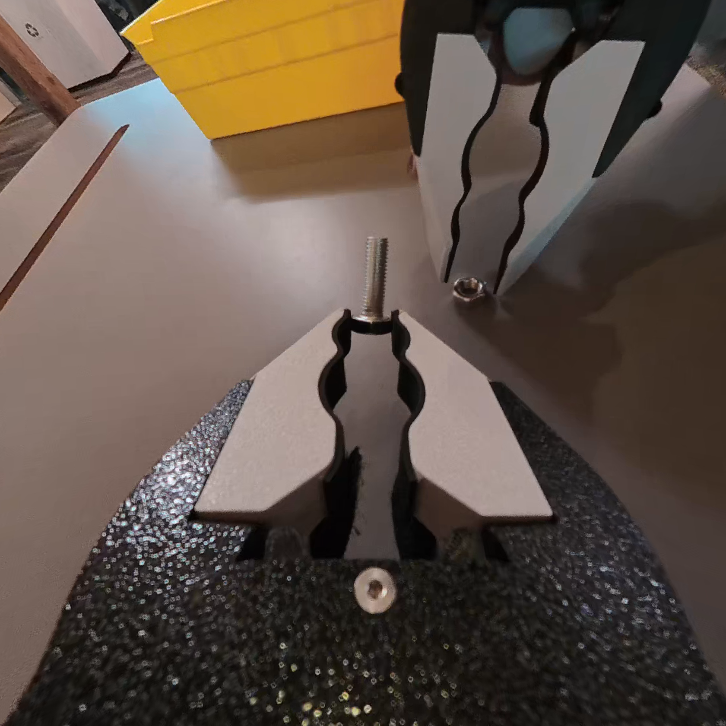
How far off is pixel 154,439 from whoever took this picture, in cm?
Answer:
20.4 cm
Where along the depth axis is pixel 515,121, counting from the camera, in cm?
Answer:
25.7 cm
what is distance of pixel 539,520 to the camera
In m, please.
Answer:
0.064 m
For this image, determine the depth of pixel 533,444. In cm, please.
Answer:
7.7 cm
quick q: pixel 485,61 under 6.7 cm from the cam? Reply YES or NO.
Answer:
NO
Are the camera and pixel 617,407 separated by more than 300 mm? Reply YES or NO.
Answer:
NO
